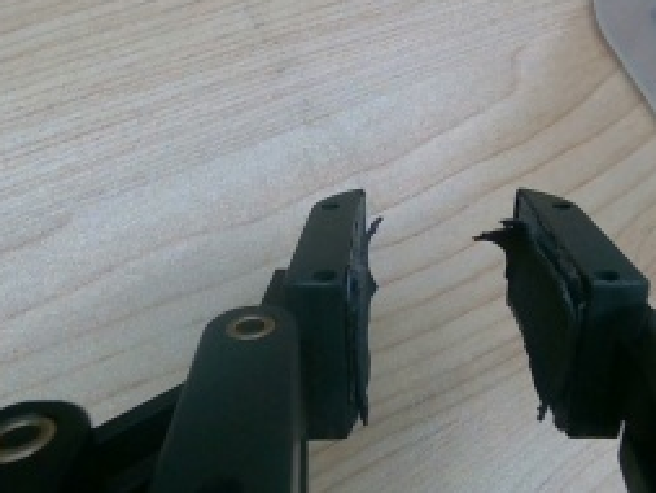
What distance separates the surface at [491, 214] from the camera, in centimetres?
15.1 cm

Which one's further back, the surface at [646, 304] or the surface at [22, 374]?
The surface at [22, 374]

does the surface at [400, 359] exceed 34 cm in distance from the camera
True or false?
False

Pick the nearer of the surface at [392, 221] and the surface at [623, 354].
The surface at [623, 354]

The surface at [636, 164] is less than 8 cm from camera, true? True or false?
False

